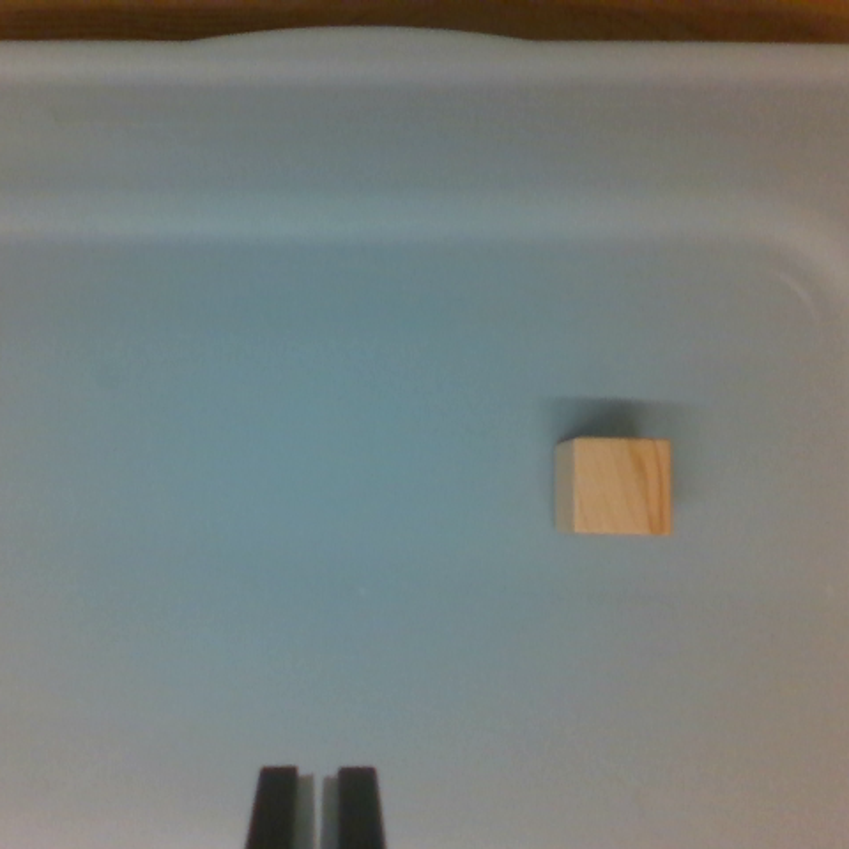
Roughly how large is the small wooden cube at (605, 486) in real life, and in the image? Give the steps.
Physical span ≈ 5.3 cm
Edge pixels: (556, 486), (671, 486)
Apparent span = 671 - 556 = 115 px
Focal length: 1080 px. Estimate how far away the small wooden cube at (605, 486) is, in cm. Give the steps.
Depth = focal length × physical span / apparent span = 1080 × 5.3 / 115 = 49.8 cm
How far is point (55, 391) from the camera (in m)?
0.54
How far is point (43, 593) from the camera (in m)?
0.53
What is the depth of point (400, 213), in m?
0.55
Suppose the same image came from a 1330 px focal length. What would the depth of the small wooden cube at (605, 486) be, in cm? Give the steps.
Depth = focal length × physical span / apparent span = 1330 × 5.3 / 115 = 61.3 cm
